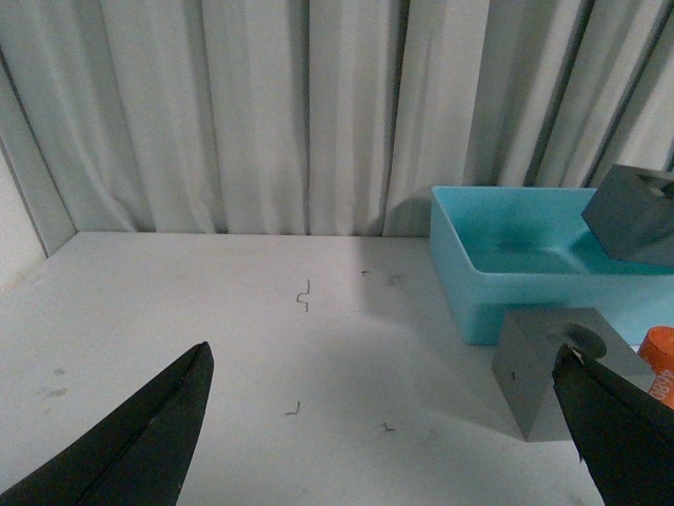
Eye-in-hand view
Down or up in the image: which way moves the gripper toward the cylinder located at column 661, row 357?
Down
With a forward move of 12 cm, do the fingertips end up beyond where they'd be level with the box located at column 495, row 284? Yes or no?
No
left or right: which way should the cylinder located at column 661, row 357 move to be centred horizontally in the shot?
Left
Please indicate whether the box located at column 495, row 284 is to the left or right of the robot's gripper in the image.
Right
